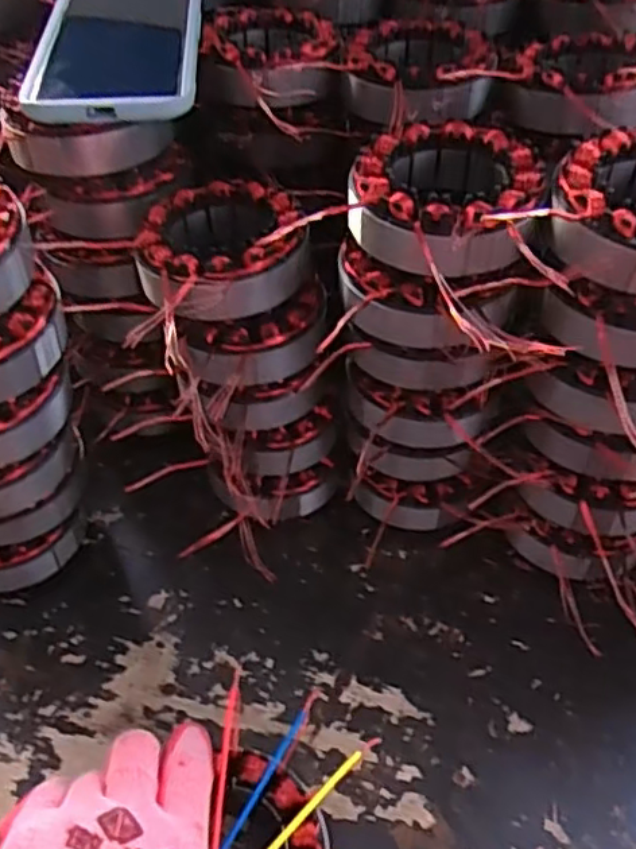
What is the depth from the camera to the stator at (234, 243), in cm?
38.5
